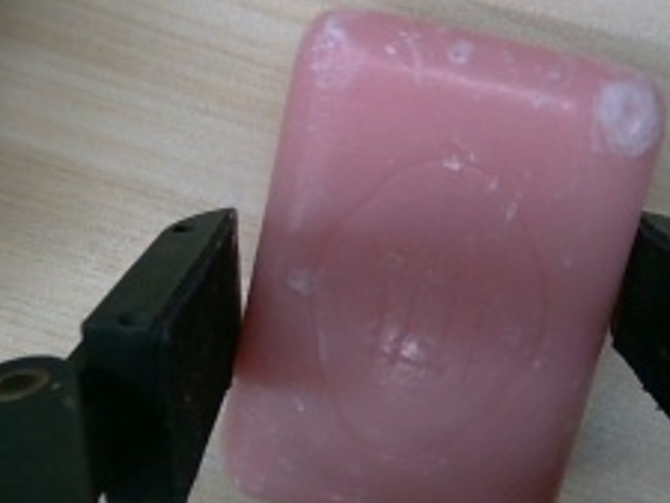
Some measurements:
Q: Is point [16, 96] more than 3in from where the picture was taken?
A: Yep
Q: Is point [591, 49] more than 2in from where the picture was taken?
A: Yep
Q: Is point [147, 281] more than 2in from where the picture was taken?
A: Yep
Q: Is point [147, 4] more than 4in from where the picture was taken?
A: Yep
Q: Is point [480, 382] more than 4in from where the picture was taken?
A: Nope
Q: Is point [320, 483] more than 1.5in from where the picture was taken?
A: Yep
